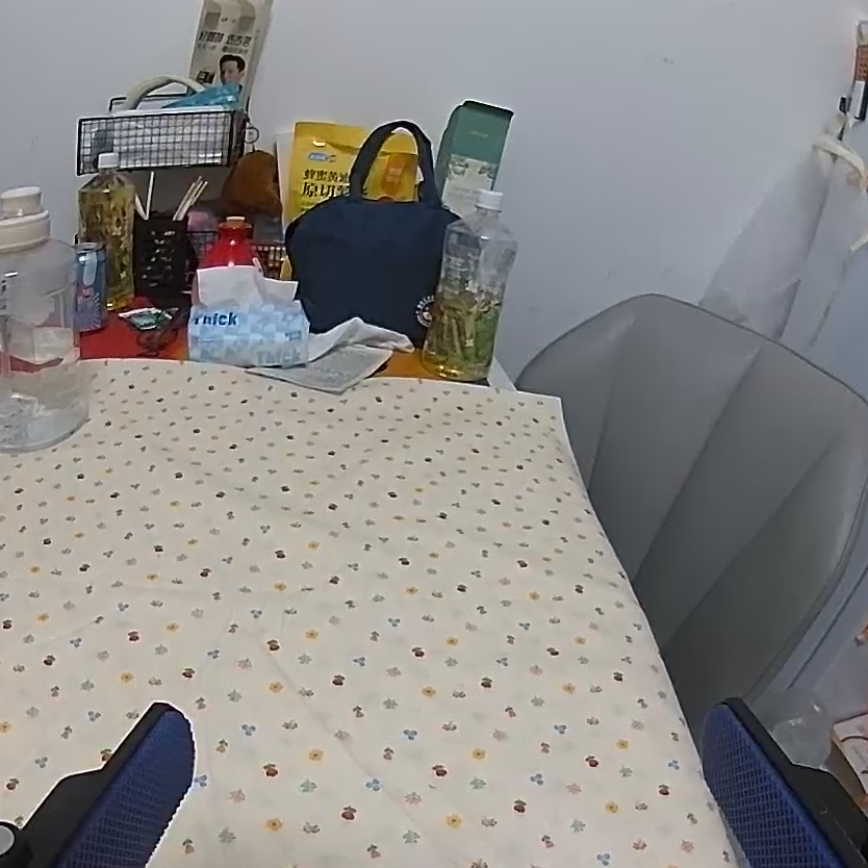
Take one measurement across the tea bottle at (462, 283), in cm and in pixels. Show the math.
Physical span ~ 7.8 cm
Opposite edges: (439, 278), (504, 292)
Span in the image = sqrt((504 - 439)**2 + (292 - 278)**2) = 66 px
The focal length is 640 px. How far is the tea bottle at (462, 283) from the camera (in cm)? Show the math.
Distance from the camera = focal length * physical span / span in the image = 640 * 7.8 / 66 = 75.6 cm
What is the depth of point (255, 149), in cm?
90.1
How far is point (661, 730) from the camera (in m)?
0.370
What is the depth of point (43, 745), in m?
0.275
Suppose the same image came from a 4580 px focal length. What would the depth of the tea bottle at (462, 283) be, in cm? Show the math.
Distance from the camera = focal length * physical span / span in the image = 4580 * 7.8 / 66 = 541.3 cm
